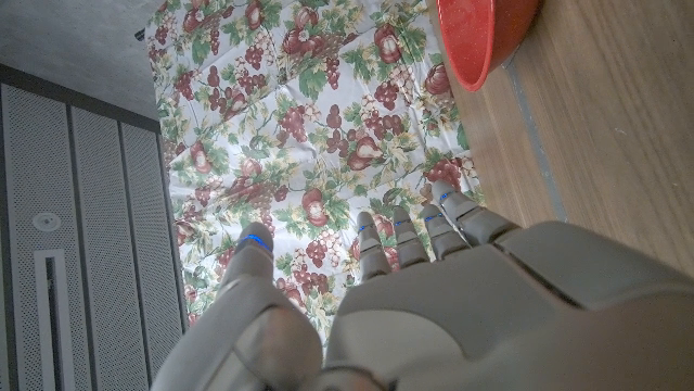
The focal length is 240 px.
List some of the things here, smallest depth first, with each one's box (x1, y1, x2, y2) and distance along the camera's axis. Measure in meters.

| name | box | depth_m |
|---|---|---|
| red plastic bowl | [437, 0, 540, 91] | 0.280 |
| floral fruit-print tablecloth | [146, 0, 481, 339] | 0.659 |

